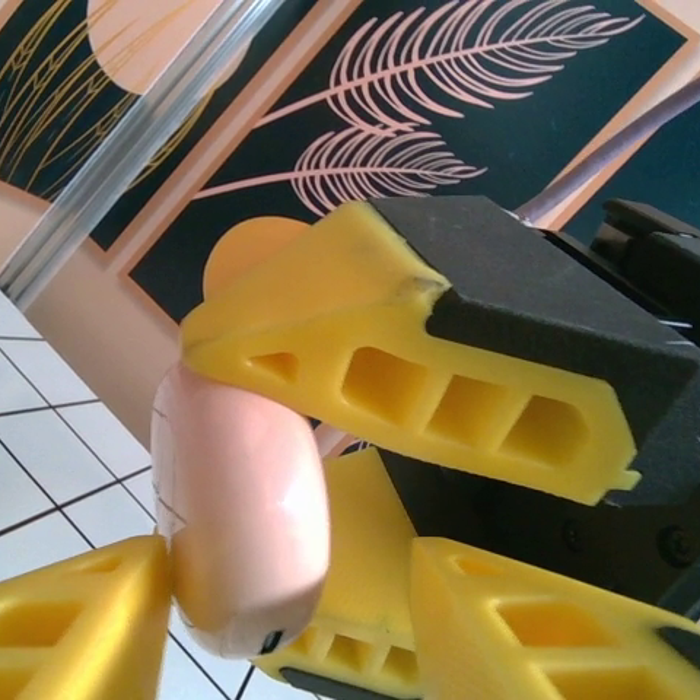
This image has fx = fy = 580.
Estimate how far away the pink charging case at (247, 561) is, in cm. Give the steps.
True size ≈ 3.7 cm
Edge pixels: (231, 388), (256, 655)
Apparent size = √((256 − 231)² + (655 − 388)²) = 268 px
Depth = focal length × true size / apparent size = 580 × 3.7 / 268 = 8.0 cm
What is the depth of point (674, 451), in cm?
7.7
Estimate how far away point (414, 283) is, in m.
0.072
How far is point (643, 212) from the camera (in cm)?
11.7
